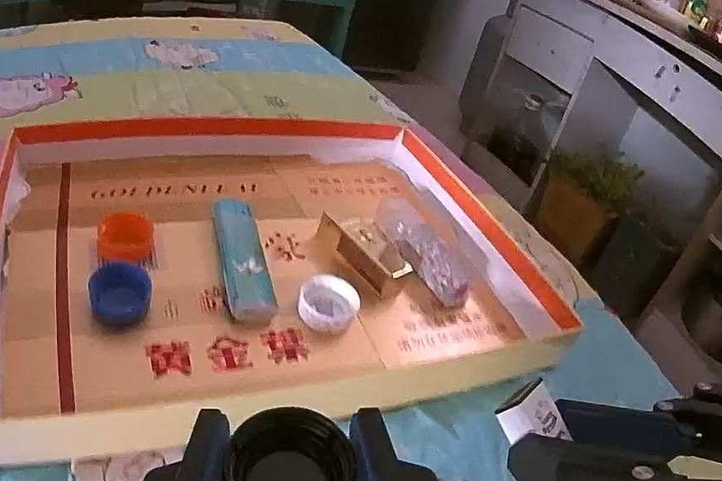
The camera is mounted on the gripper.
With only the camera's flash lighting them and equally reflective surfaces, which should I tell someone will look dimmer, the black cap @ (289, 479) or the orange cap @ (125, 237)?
the orange cap

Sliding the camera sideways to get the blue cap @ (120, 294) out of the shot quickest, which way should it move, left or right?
right

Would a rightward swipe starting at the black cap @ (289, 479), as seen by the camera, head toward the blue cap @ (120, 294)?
no

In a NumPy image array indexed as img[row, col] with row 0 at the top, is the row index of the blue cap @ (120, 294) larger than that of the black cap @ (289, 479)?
no

